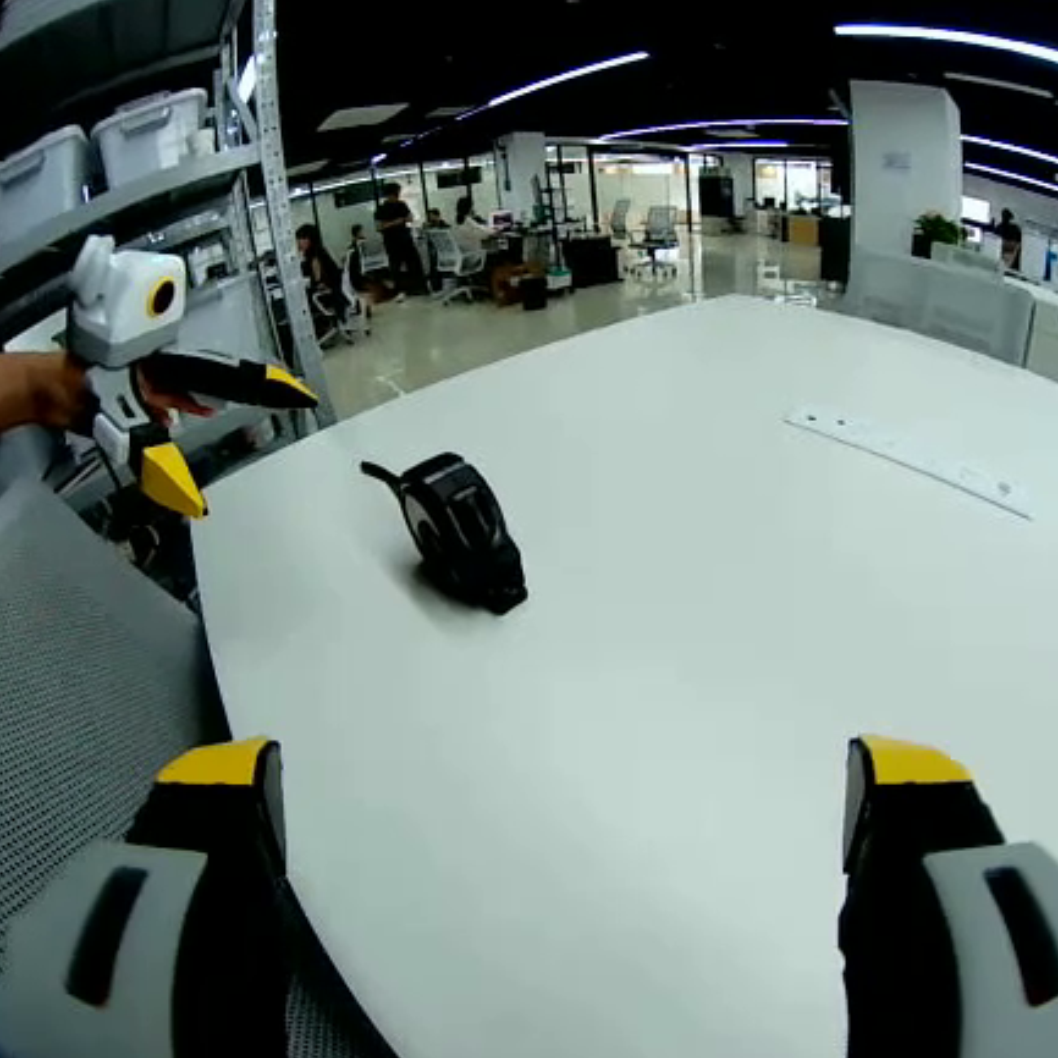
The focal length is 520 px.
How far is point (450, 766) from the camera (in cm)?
23.6
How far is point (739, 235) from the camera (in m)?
5.392
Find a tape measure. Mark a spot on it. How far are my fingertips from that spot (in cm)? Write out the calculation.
Where the fingertips would meet: pixel (584, 739), depth ~ 12.5 cm
Tape measure: pixel (458, 533), depth ~ 31.2 cm
Ahead = object depth - fingertip depth = 31.2 - 12.5 = 18.7 cm
Right of the fingertips ~ -7.3 cm
Down from the fingertips ~ -4.3 cm
Total distance = sqrt(ahead**2 + right**2 + down**2) = sqrt(18.7**2 + (-7.3)**2 + (-4.3)**2) = 20.5 cm
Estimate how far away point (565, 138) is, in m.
5.267
